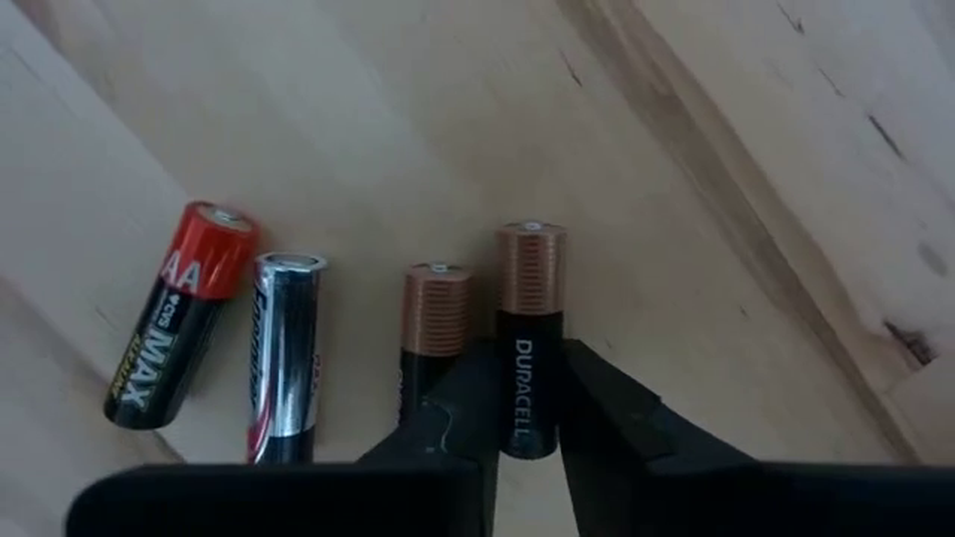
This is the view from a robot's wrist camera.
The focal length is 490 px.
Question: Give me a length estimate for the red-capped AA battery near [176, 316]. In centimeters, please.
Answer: roughly 4.9 centimeters

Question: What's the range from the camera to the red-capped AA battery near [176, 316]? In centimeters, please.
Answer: roughly 9.3 centimeters

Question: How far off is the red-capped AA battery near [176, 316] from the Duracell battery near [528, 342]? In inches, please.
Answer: roughly 2.7 inches

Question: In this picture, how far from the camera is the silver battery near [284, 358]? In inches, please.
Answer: roughly 3.7 inches

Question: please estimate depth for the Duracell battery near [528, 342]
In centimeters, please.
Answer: roughly 9.0 centimeters

